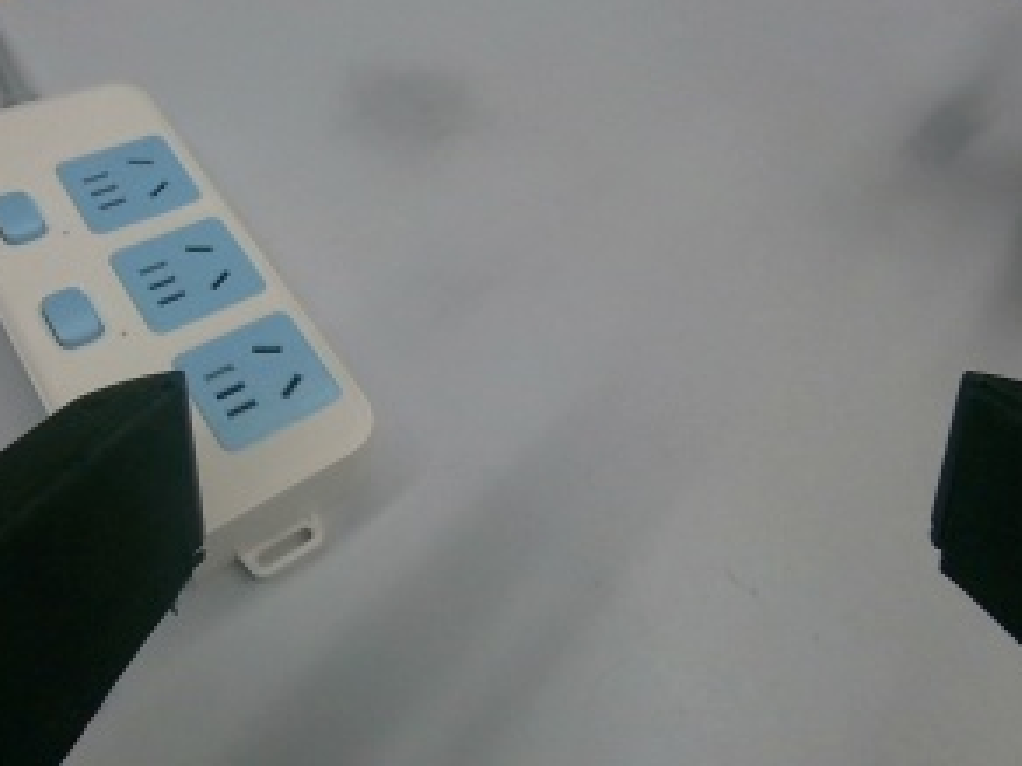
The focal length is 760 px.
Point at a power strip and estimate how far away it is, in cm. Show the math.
Position in the image: (134, 285)
Opposite edges: (42, 400), (258, 245)
Apparent span = √((258 - 42)² + (400 - 245)²) = 266 px
Actual span ≈ 7.2 cm
Depth = focal length × actual span / apparent span = 760 × 7.2 / 266 = 20.6 cm
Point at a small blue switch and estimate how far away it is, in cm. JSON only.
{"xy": [78, 327], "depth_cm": 20.2}
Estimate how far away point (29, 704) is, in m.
0.060
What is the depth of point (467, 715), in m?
0.195
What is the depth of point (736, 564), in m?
0.231
